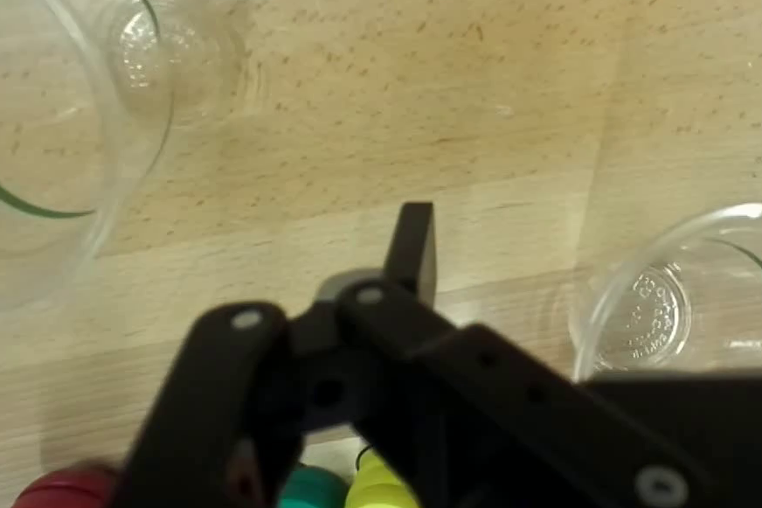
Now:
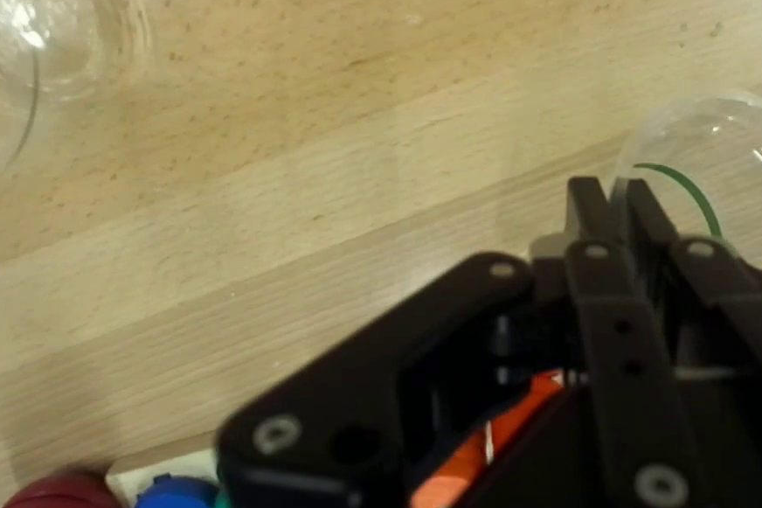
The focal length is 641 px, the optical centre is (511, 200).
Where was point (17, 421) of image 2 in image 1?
[57, 409]
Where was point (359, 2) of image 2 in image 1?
[458, 86]
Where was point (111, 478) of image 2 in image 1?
hidden
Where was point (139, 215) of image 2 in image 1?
[215, 241]
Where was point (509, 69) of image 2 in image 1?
[584, 170]
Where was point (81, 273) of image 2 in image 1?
[150, 284]
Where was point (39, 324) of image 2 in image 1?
[101, 324]
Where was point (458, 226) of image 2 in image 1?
[507, 305]
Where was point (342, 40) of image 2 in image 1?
[435, 118]
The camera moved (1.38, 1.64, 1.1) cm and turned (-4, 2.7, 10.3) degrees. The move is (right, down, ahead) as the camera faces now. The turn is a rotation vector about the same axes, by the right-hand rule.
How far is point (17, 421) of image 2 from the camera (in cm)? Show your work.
Match in image 1: (57, 409)
Lens distortion: small
With the camera's turn undone = (57, 409) rotated by (4, -2.7, -10.3) degrees = (64, 447)
Disparity in x = 64 - 17 = 47 px
Pixels from centre = 64 - 511 = -447 px
Depth = (focal length · move right - pixels from centre · move ahead) / disparity = (641 · 1.38 - (-447) · 1.1) / 47 = (884.58 - (-491.7)) / 47 = 1376.28 / 47 = 29.3 cm
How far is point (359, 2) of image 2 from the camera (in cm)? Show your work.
Match in image 1: (458, 86)
Lens distortion: small
With the camera's turn undone = (458, 86) rotated by (4, -2.7, -10.3) degrees = (403, 53)
Disparity in y = 53 - 2 = 51 px
Pixels from centre = 53 - 200 = -147 px
Depth = (focal length · move down - pixels from centre · move ahead) / disparity = (641 · 1.64 - (-147) · 1.1) / 51 = (1051.24 - (-161.7)) / 51 = 1212.94 / 51 = 23.8 cm
